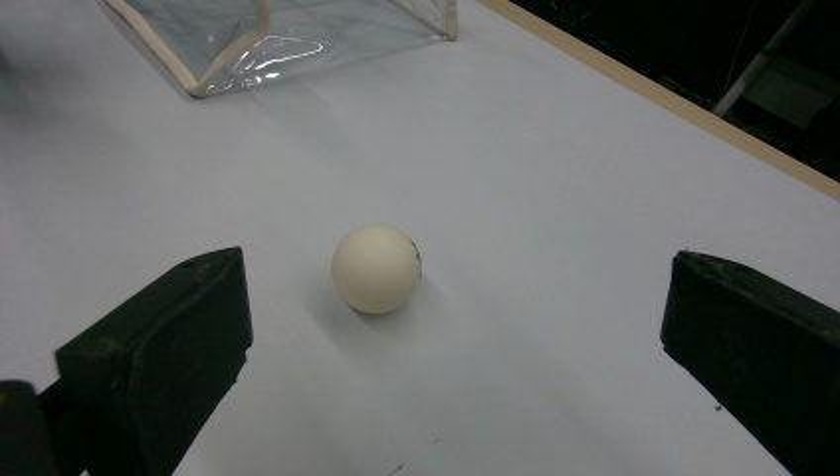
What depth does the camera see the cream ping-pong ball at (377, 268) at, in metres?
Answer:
0.176
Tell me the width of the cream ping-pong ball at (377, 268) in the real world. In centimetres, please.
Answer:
3.8
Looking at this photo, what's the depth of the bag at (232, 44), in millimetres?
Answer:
280
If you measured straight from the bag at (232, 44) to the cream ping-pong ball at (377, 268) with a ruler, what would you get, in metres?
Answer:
0.203
